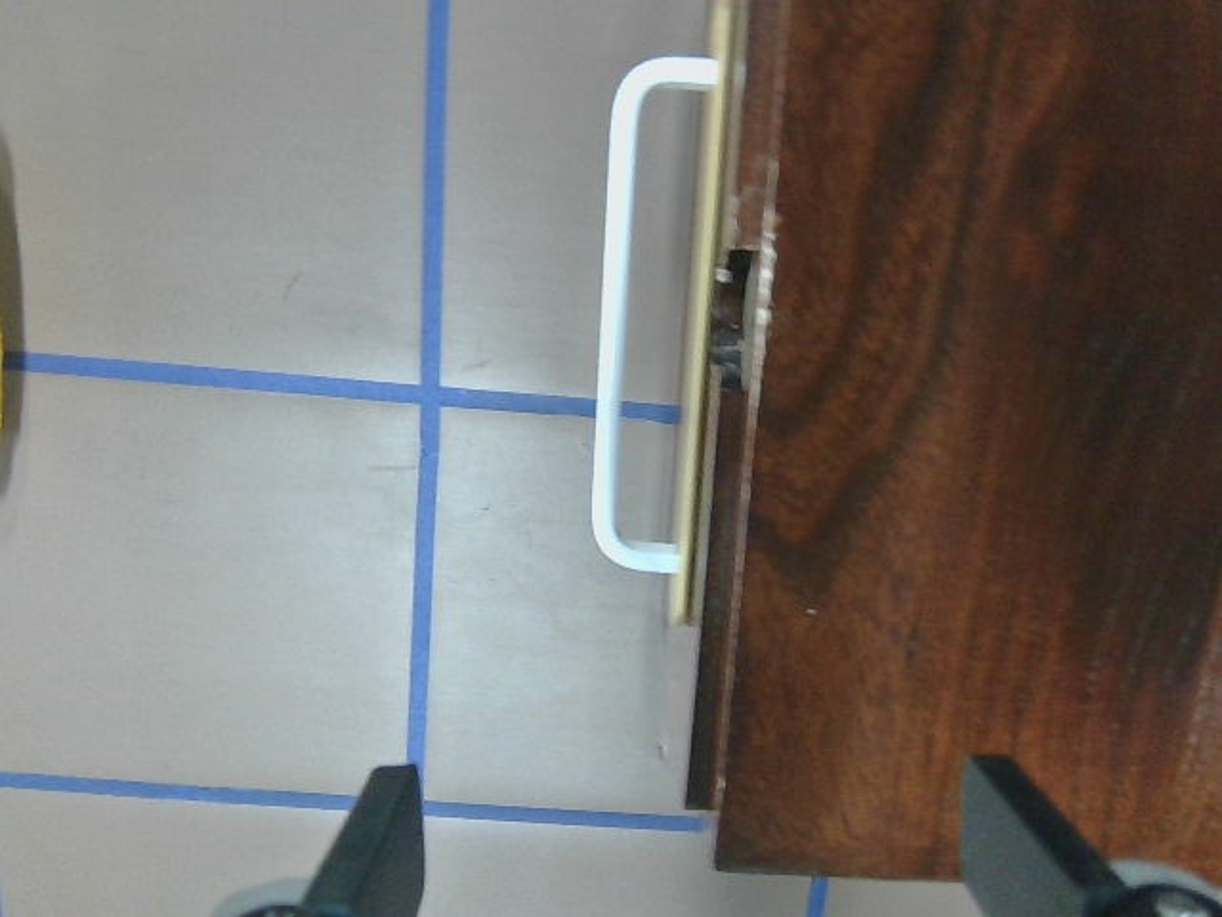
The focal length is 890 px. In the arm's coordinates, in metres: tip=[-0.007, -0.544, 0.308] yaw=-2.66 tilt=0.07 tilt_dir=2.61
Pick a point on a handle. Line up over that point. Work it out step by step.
Handle: at (663, 71)
Going straight down, the gripper lands at: (639, 556)
Gap right in the picture ≈ 0.010 m
Gap up in the picture ≈ 0.157 m
Picture right, in the arm's axes = (cos(yaw), sin(yaw)) = (cos(-2.66), sin(-2.66)) = (-0.886, -0.463)
Picture up, in the arm's axes = (-sin(yaw), cos(yaw)) = (0.463, -0.886)
Move = gap right · picture right + gap up · picture up = 0.010 · (-0.886, -0.463) + 0.157 · (0.463, -0.886) = (0.064, -0.144) m
New position = tip + move = (-0.007, -0.544) + (0.064, -0.144) = (0.057, -0.688) m
Length of the move = √(0.064² + (-0.144)²) = 0.158 m
Already lined up (within 0.02 m)? 0.158 ≥ 0.02, so no
